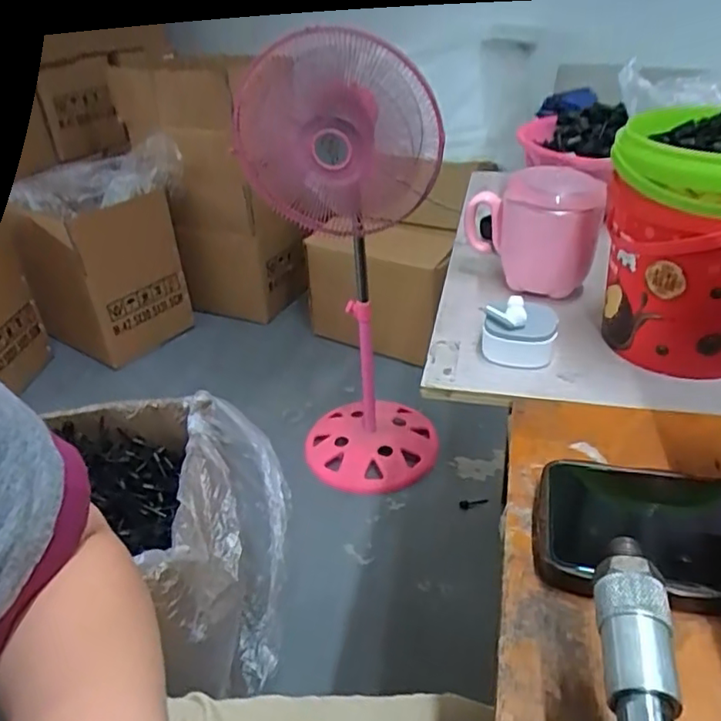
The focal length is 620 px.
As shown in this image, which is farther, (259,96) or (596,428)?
(259,96)

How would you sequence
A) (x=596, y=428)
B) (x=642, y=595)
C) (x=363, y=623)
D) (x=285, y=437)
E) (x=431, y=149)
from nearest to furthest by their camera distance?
(x=642, y=595) < (x=596, y=428) < (x=431, y=149) < (x=363, y=623) < (x=285, y=437)

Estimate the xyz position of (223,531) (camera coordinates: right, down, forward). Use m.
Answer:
(-0.165, 0.206, 0.743)

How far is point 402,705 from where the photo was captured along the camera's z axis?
1.409 feet

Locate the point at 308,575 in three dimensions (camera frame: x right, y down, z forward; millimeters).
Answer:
(-101, 417, 1200)

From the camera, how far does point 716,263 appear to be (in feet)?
1.23

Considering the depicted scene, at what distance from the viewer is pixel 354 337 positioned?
5.685ft

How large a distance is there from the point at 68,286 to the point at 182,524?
1243 millimetres

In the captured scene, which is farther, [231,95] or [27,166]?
[27,166]

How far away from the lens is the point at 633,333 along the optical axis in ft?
1.41

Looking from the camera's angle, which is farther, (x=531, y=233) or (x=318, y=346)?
(x=318, y=346)

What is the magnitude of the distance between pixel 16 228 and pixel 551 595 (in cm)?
183.9

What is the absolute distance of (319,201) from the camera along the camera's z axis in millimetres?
1132

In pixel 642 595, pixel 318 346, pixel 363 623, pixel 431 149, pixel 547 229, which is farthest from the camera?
pixel 318 346

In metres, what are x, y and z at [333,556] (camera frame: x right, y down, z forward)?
(-0.052, 0.383, 1.207)

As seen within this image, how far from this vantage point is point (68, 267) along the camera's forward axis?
5.491ft

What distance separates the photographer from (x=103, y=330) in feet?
5.85

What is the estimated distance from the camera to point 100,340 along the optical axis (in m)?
1.74

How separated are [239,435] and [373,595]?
47.3cm

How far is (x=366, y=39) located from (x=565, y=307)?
62.0cm

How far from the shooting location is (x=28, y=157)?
2054 millimetres

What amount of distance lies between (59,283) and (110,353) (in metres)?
0.23

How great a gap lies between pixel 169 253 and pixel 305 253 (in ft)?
1.45
